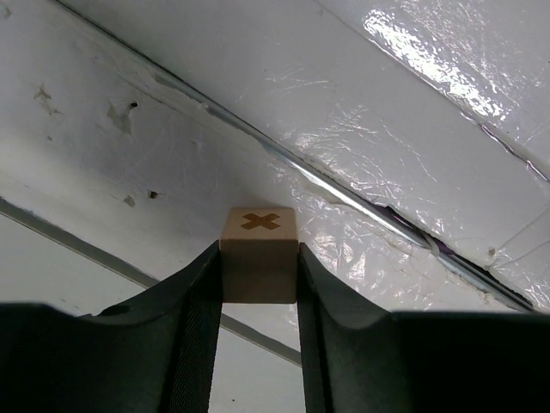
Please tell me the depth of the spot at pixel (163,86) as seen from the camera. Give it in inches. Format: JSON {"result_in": 5.4}
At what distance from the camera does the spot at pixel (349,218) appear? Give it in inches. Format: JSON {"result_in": 6.4}
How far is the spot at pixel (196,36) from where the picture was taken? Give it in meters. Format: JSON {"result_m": 0.138}
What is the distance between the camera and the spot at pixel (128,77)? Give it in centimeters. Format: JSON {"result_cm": 13.6}
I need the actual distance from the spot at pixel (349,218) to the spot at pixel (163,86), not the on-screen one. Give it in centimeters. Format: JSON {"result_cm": 10.1}
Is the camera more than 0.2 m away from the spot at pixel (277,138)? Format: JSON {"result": false}
